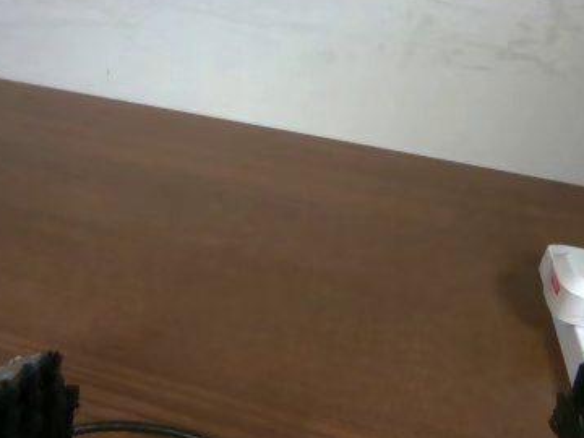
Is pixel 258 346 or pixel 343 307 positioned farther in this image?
pixel 343 307

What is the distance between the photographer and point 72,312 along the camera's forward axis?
35.0 centimetres

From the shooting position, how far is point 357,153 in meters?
0.605

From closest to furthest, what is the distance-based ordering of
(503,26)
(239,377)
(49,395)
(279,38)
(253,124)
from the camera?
(49,395) → (239,377) → (503,26) → (279,38) → (253,124)

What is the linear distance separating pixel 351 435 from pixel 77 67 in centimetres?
56.3

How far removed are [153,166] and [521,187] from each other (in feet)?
1.302

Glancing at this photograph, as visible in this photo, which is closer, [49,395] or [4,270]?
[49,395]

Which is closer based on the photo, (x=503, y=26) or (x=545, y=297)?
(x=545, y=297)

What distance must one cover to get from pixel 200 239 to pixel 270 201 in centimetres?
8.8

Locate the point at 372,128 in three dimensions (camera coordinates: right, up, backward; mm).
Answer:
(95, 106, -611)

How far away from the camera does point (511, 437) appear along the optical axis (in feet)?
0.974

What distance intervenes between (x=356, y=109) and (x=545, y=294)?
0.312 meters

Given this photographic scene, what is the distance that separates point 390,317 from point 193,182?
0.236 metres

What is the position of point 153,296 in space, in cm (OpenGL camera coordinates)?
(-9.4, -5.2, -37.0)

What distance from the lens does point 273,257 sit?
0.421m

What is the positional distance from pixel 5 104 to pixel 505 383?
60.0 centimetres

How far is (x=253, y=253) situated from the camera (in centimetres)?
42.1

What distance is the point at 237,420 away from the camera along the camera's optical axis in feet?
0.957

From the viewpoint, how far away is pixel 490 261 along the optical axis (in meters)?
0.444

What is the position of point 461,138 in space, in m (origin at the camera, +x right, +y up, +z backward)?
(0.196, 0.093, -0.592)

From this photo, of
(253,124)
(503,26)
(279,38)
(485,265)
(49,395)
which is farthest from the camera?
(253,124)

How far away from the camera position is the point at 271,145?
0.599 meters

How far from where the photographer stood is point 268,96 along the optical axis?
619 mm
